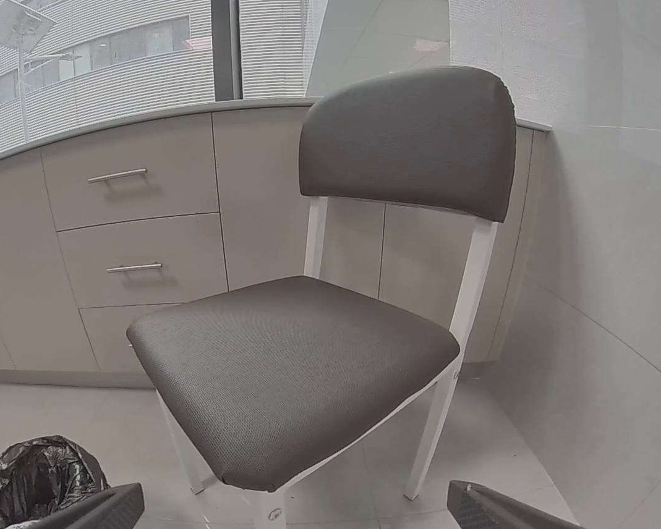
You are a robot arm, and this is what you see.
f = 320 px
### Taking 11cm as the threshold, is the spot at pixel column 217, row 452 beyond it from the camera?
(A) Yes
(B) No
A

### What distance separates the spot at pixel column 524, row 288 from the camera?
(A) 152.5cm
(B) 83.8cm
B

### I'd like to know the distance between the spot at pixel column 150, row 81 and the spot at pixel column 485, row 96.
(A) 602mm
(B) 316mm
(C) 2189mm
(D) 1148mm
D

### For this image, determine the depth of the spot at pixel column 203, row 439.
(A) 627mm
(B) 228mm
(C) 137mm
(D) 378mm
B

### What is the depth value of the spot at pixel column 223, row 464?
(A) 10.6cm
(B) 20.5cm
B

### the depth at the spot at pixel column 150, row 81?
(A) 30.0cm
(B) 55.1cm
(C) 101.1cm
C

